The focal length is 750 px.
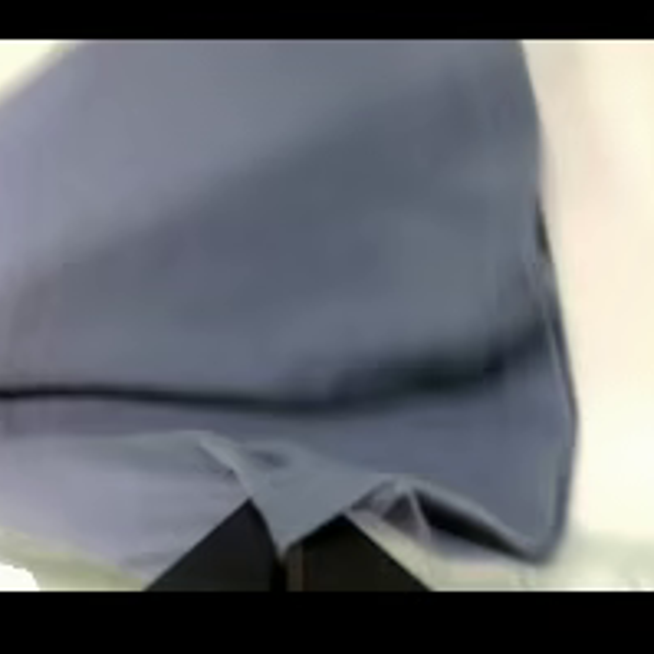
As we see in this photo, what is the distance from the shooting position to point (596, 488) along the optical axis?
24.0 centimetres

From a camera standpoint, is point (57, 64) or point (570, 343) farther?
point (57, 64)

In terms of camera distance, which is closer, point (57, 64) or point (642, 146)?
point (642, 146)

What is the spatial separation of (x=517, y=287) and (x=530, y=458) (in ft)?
0.19

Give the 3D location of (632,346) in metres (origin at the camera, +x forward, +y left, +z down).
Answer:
(0.224, -0.088, 0.006)

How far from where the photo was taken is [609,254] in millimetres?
221

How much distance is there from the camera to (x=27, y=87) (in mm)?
346

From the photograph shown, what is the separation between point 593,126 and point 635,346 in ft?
0.21

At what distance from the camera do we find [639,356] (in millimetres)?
223

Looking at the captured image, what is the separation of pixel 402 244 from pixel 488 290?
0.03m

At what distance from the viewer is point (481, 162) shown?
241mm

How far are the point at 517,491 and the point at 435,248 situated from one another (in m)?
0.09

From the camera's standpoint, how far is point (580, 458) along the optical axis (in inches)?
9.51

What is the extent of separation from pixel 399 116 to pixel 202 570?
0.552 ft

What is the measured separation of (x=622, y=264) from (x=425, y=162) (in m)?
0.07

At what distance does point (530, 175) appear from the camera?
0.760 ft

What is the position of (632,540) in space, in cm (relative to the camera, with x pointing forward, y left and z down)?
(23.7, -9.4, 6.6)

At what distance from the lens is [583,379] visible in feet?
0.77

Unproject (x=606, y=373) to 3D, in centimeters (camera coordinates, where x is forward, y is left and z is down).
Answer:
(23.0, -8.3, 1.4)

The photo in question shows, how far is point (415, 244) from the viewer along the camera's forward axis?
0.848 ft

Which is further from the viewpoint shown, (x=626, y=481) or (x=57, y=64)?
(x=57, y=64)
